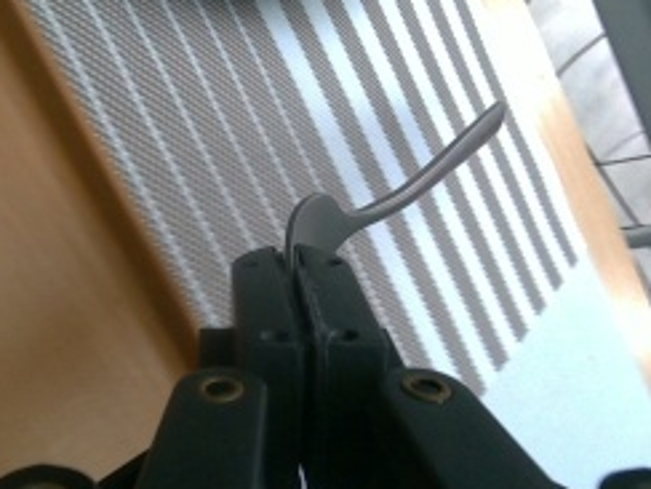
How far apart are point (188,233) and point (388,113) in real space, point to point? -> 10.6 cm
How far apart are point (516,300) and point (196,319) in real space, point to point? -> 17.7 cm
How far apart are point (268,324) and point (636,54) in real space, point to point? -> 121.7 cm
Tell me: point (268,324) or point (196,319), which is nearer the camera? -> Point (268,324)
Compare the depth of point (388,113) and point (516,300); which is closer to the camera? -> Point (388,113)
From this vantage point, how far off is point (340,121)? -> 21.5 cm
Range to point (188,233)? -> 16.3 cm
